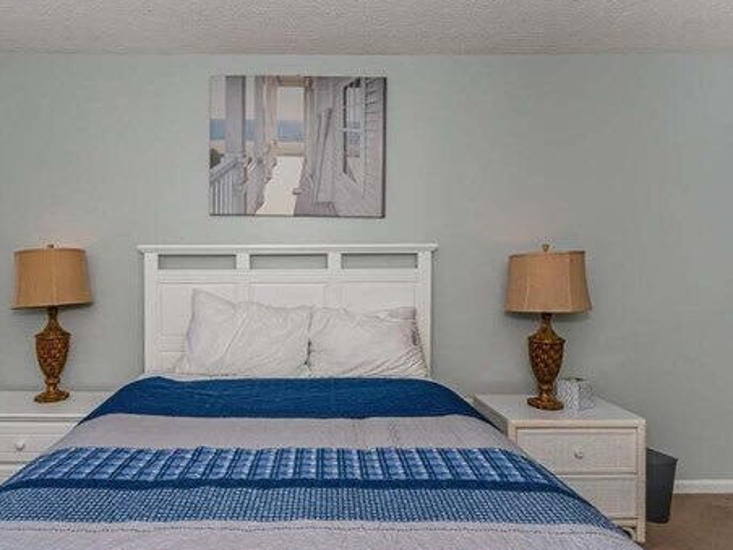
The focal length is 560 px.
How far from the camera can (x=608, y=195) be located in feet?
10.2

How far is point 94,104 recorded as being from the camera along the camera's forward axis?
2909 mm

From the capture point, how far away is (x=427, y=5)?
2474mm

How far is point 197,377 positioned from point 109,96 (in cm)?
158

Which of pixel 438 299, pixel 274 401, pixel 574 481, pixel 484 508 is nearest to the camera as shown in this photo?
pixel 484 508

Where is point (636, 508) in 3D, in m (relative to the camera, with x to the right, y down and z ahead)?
(1.20, 1.04, 2.60)

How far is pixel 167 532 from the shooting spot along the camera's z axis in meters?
1.11

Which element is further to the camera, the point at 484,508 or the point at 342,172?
the point at 342,172

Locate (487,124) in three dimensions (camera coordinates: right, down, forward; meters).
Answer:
(0.65, -0.81, 3.07)

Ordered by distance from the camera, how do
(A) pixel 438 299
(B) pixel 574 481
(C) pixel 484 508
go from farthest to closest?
(A) pixel 438 299 > (B) pixel 574 481 > (C) pixel 484 508

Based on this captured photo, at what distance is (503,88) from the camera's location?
307 cm

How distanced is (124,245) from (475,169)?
1927 mm

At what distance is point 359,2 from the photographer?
243 centimetres

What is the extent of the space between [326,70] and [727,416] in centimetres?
284

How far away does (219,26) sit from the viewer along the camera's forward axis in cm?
264

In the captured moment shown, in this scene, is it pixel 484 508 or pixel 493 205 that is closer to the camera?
pixel 484 508

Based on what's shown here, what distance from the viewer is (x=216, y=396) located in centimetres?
220

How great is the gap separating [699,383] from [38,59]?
3.94m

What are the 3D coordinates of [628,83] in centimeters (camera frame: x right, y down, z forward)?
(140, -103, 311)

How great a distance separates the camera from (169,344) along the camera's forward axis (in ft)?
9.47

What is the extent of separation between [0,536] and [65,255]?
1.85m

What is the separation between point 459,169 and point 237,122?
1213mm

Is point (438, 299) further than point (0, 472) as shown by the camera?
Yes
